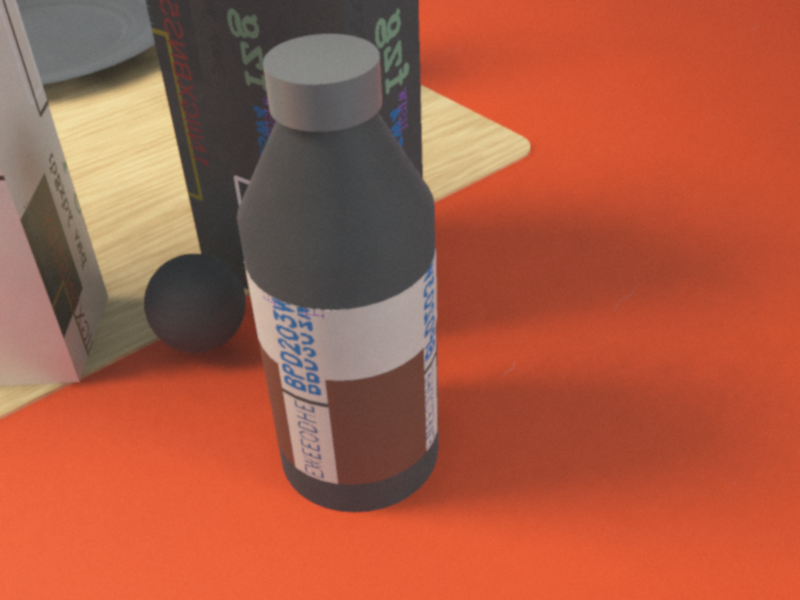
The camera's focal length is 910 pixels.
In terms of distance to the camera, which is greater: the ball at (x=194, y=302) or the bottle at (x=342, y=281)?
ball
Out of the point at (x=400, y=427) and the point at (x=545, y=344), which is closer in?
point at (x=400, y=427)
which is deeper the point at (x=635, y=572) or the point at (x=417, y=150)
point at (x=417, y=150)
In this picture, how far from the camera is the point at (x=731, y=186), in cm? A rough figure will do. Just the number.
45
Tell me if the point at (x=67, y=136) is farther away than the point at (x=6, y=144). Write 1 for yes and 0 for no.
1
